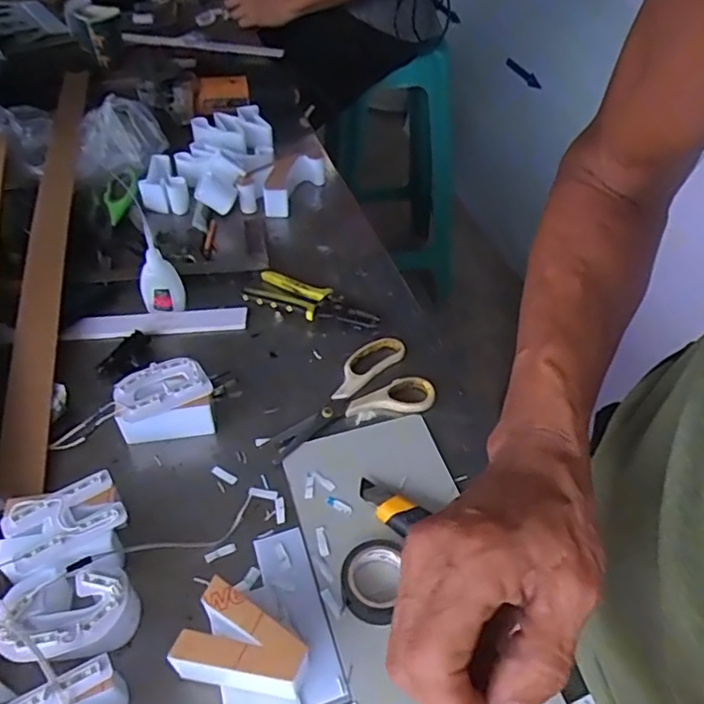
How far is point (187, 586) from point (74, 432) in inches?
6.93

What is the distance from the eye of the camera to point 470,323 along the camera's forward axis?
1.813 meters

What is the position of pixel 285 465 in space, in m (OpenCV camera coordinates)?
(-0.060, 0.103, 0.552)

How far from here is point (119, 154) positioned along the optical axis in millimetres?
845

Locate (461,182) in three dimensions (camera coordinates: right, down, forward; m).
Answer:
(0.309, -0.479, 1.723)

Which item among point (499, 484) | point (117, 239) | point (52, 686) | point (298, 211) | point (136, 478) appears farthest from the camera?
point (298, 211)

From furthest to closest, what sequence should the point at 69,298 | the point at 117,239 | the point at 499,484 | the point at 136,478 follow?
the point at 117,239
the point at 69,298
the point at 136,478
the point at 499,484

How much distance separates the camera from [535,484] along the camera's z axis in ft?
0.873

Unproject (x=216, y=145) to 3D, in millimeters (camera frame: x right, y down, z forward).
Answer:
(-191, -291, 861)

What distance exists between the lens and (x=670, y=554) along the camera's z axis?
27.6 centimetres

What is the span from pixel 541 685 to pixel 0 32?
1.465 metres

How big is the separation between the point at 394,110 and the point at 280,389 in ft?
7.914

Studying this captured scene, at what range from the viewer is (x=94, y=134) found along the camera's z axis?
2.780 ft

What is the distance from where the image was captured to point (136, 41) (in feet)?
3.829

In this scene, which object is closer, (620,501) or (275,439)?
(620,501)

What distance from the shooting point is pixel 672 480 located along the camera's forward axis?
0.282m

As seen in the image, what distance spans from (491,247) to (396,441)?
1359 mm

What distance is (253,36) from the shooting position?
49.43 inches

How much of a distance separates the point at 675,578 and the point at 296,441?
1.167 ft

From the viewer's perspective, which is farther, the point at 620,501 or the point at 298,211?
the point at 298,211

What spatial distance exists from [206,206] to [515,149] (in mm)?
1215

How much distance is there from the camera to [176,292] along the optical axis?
2.196 feet

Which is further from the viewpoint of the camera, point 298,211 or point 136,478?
point 298,211
